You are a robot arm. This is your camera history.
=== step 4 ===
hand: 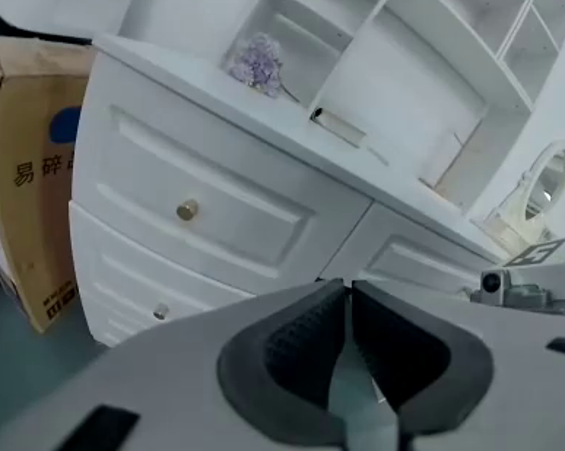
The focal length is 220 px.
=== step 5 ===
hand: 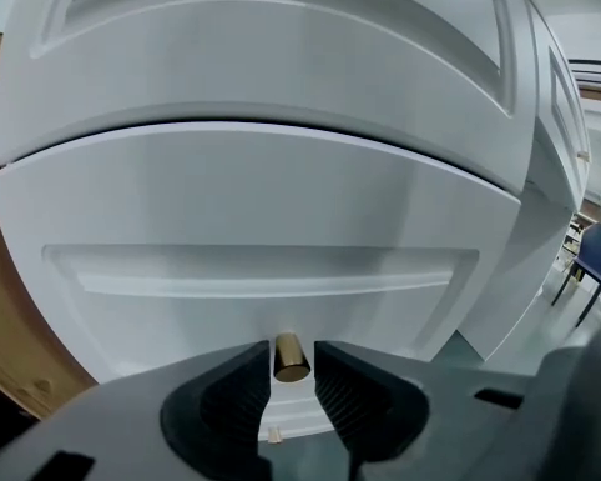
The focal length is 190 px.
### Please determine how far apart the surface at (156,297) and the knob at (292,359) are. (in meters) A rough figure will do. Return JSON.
{"value_m": 0.09}

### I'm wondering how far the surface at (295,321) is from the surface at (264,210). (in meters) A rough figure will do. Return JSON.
{"value_m": 0.08}

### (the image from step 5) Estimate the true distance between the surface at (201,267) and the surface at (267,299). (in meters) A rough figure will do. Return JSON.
{"value_m": 0.05}

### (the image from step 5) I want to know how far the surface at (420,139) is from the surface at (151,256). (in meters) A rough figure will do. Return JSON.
{"value_m": 0.13}

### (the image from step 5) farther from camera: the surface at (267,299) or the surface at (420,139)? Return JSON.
{"value": "surface at (267,299)"}

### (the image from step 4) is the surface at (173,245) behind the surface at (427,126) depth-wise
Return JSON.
{"value": false}

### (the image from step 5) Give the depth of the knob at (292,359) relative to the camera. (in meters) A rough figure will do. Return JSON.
{"value_m": 0.11}

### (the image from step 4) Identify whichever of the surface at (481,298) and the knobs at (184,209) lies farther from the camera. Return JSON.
{"value": "knobs at (184,209)"}

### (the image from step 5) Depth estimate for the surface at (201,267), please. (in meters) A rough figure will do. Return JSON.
{"value_m": 0.08}

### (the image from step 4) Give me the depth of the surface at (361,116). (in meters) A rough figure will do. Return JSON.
{"value_m": 0.68}

